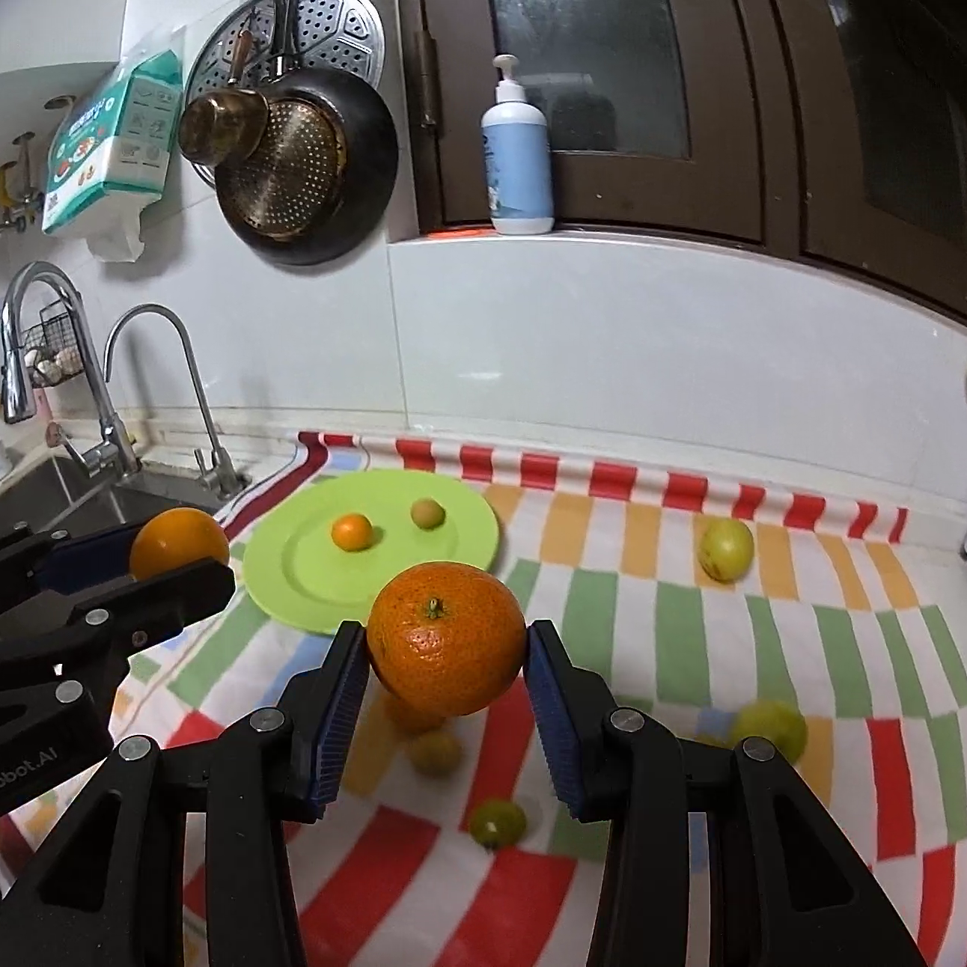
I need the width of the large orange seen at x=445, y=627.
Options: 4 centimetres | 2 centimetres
4 centimetres
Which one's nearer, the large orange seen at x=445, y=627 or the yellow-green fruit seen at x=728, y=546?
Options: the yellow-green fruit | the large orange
the large orange
